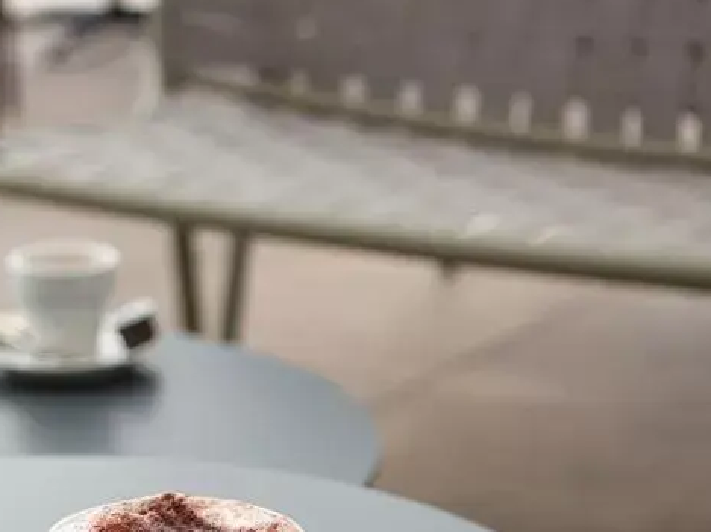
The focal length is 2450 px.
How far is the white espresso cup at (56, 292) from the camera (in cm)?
171.4
